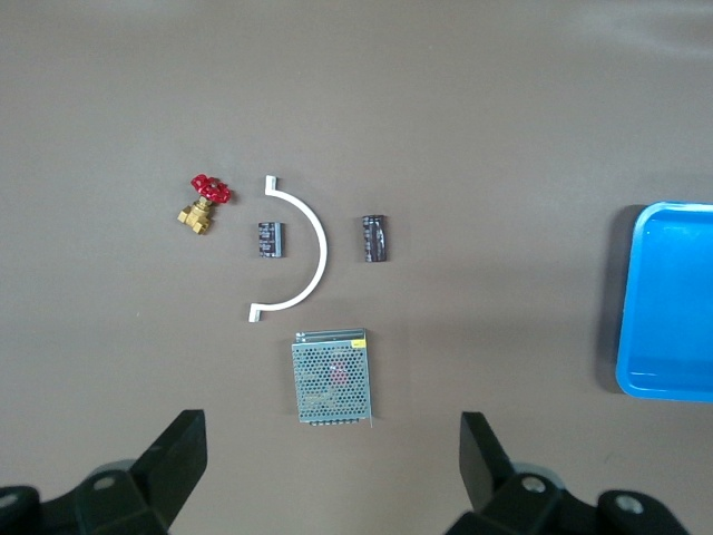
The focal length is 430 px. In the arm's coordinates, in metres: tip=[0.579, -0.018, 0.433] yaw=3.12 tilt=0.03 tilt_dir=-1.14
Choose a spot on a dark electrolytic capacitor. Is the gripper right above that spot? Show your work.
Dark electrolytic capacitor: pixel (374, 236)
Going straight down, the gripper lands at: (357, 297)
Offset right in the picture ≈ 0.025 m
Offset up in the picture ≈ 0.083 m
Picture right, in the arm's axes = (cos(yaw), sin(yaw)) = (cos(3.12), sin(3.12)) = (-1.000, 0.022)
Picture up, in the arm's axes = (-sin(yaw), cos(yaw)) = (-0.022, -1.000)
Move = offset right × picture right + offset up × picture up = 0.025 × (-1.000, 0.022) + 0.083 × (-0.022, -1.000) = (-0.027, -0.082) m
New position = tip + move = (0.579, -0.018) + (-0.027, -0.082) = (0.552, -0.100) m
Length of the move = √((-0.027)² + (-0.082)²) = 0.086 m
Lined up (within 0.02 m)? 0.086 ≥ 0.02, so no
